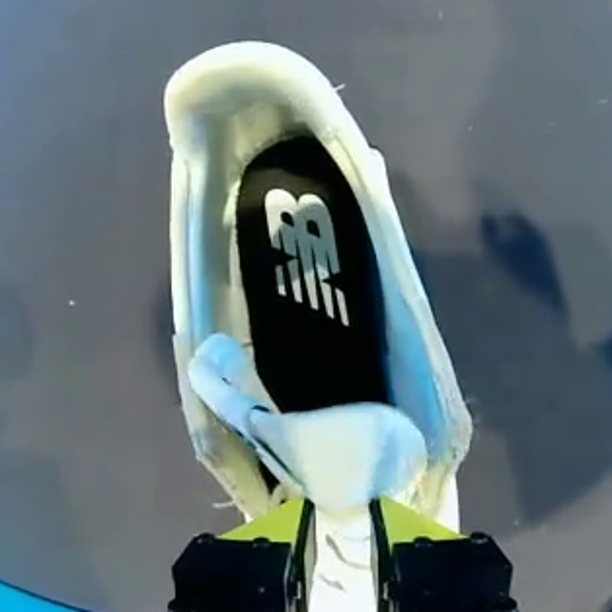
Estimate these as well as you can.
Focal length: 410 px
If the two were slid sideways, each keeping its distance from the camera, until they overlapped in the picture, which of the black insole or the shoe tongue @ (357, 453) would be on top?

the shoe tongue

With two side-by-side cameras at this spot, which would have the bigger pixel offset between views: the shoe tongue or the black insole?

the shoe tongue

